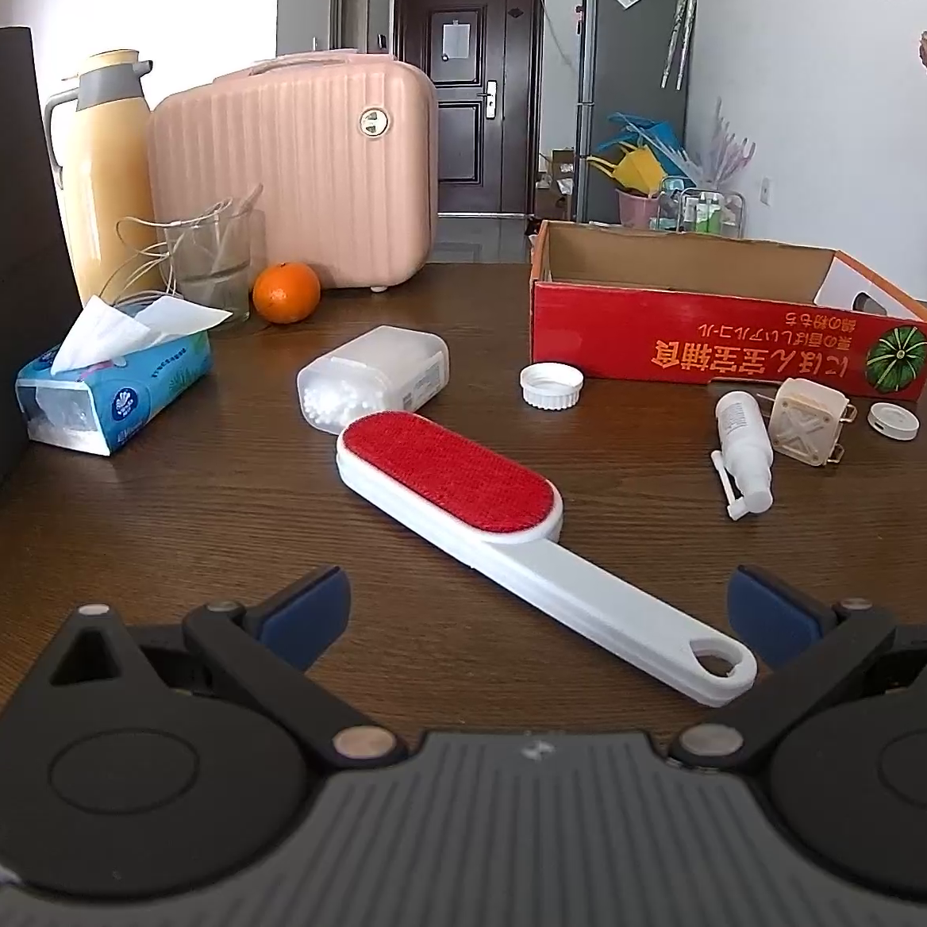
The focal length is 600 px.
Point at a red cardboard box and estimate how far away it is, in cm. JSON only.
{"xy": [621, 301], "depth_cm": 39.1}
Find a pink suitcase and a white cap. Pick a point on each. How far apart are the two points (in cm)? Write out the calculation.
Pink suitcase: pixel (335, 133), depth ≈ 48.1 cm
White cap: pixel (551, 387), depth ≈ 38.5 cm
Difference in the image plane ≈ 31.5 cm
Depth difference = 48.1 − 38.5 = 9.6 cm
Total distance = √(difference in the image plane² + depth difference²) = √(31.5² + 9.6²) = 32.9 cm
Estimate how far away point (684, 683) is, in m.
0.19
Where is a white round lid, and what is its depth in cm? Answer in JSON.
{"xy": [890, 420], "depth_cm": 37.3}
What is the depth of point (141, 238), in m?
0.52
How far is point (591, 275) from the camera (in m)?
0.61
